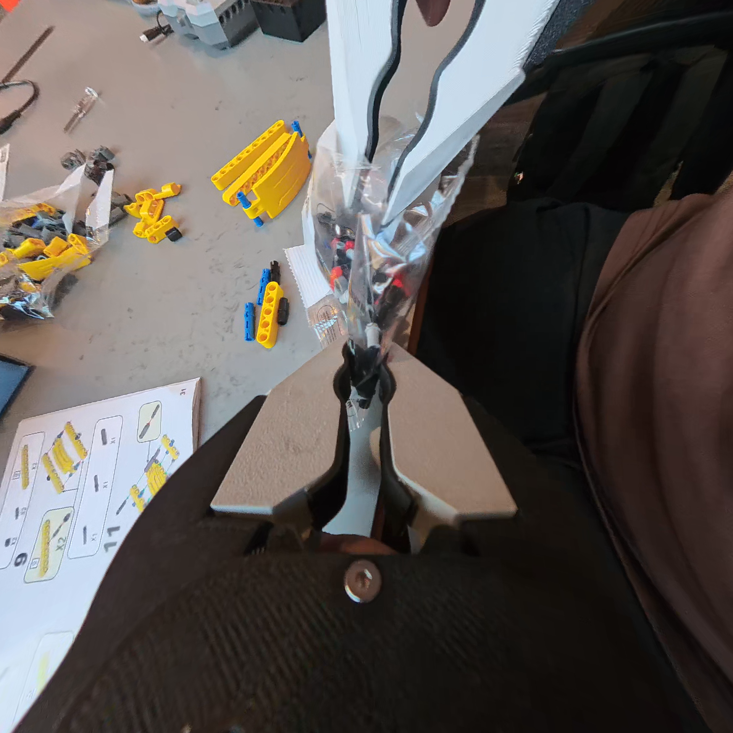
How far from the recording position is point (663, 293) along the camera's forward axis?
166mm

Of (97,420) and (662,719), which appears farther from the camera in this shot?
(97,420)

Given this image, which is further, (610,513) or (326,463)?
(610,513)

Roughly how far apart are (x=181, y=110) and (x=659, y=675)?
1.722 ft

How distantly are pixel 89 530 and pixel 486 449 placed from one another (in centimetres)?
19.9

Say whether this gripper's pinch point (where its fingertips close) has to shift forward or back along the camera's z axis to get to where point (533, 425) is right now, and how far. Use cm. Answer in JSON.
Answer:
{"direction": "forward", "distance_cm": 8.0}

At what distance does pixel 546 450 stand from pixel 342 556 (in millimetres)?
219

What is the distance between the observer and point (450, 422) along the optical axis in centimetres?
8.5

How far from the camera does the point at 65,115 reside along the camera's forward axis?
332mm

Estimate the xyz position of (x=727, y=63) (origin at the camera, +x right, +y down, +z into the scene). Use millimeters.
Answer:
(275, -231, 235)

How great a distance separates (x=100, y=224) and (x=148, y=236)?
4.3 cm

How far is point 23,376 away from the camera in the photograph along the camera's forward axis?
0.206 m

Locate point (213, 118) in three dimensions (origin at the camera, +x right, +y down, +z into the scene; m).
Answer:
(-0.134, -0.218, 0.271)

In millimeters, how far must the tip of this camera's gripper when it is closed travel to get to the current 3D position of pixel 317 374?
54

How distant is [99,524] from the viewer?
157 mm

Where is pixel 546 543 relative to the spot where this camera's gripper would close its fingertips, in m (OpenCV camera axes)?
(0.035, 0.049, -0.094)

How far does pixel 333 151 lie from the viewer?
12.0 centimetres

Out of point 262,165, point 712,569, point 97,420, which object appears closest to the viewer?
point 712,569

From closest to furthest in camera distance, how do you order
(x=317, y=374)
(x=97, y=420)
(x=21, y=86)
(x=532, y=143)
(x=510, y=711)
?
(x=510, y=711) < (x=317, y=374) < (x=97, y=420) < (x=21, y=86) < (x=532, y=143)

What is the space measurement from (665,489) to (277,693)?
0.182m

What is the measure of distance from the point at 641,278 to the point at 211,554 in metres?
0.255

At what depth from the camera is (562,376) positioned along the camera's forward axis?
226 mm

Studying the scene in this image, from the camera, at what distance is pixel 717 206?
155mm

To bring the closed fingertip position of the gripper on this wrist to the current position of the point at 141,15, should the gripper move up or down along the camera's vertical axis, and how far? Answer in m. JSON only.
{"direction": "up", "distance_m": 0.425}

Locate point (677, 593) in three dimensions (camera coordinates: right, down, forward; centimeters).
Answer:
(15.1, 11.0, 14.9)

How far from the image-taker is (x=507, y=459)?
7.5cm

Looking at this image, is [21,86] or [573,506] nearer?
[573,506]
